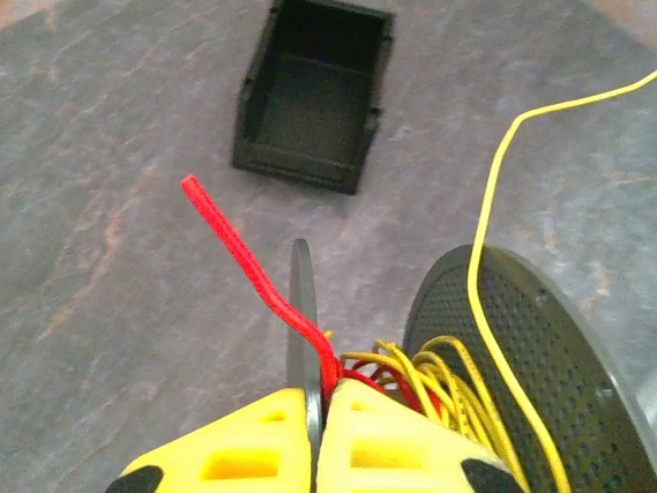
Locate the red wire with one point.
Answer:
(244,256)

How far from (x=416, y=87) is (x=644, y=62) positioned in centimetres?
31.4

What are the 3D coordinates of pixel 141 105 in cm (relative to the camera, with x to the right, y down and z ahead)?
(-19.3, -14.5, 45.9)

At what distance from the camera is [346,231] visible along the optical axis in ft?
1.43

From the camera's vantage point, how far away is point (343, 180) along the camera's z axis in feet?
1.36

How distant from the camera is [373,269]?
0.43 metres

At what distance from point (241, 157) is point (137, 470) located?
0.37 meters

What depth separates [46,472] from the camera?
33.3 cm

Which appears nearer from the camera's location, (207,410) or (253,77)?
(207,410)

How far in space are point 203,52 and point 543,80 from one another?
0.40 m

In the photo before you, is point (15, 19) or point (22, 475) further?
point (15, 19)

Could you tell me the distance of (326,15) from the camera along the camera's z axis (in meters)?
0.45

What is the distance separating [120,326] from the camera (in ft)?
1.24

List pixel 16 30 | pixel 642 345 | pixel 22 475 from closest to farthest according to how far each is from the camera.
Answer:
pixel 22 475
pixel 642 345
pixel 16 30

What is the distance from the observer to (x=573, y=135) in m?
0.52

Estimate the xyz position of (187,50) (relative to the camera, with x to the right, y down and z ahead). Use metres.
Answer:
(-0.156, -0.217, 0.493)

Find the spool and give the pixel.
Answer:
[555, 360]

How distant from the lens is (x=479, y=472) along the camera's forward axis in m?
0.06

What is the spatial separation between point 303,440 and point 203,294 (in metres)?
0.34
